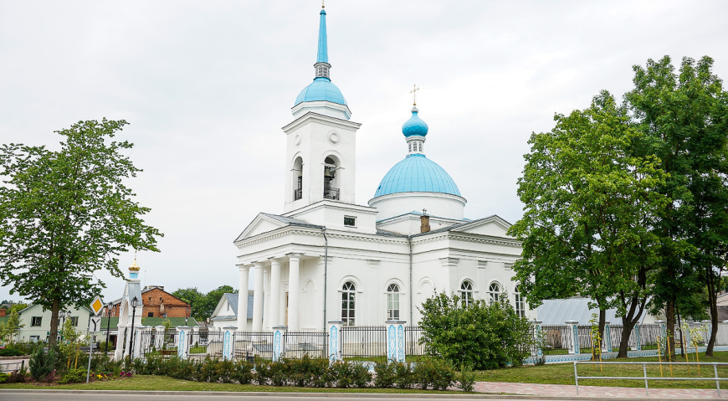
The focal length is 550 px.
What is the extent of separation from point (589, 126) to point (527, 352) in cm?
917

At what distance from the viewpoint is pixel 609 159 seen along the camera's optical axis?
70.0ft

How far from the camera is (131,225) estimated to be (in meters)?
20.8

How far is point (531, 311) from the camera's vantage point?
3247cm

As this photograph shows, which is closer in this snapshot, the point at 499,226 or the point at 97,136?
the point at 97,136

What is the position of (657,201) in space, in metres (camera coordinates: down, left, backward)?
(0.03, -10.82, -20.34)

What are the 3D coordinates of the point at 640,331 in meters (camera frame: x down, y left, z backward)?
(6.92, -14.57, -29.05)

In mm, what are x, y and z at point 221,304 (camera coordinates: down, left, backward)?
(9634, 13246, -51188)

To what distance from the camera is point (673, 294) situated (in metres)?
22.6

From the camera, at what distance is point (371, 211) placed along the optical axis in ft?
98.1

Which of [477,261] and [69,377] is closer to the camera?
[69,377]

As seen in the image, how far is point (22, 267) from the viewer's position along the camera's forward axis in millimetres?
19828

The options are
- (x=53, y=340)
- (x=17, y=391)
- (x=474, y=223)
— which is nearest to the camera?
(x=17, y=391)

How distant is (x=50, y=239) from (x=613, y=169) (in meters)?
20.7

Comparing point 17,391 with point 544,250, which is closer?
point 17,391

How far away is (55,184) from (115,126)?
10.7ft

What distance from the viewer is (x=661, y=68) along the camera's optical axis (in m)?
24.0

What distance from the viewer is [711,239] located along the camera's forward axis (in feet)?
68.5

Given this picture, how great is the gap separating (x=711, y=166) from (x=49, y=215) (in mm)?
24688

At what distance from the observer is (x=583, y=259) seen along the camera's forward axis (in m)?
22.5

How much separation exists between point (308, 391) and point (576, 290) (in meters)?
12.5

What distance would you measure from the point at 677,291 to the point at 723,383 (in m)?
8.26

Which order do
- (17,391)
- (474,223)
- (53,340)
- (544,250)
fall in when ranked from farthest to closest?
(474,223), (544,250), (53,340), (17,391)
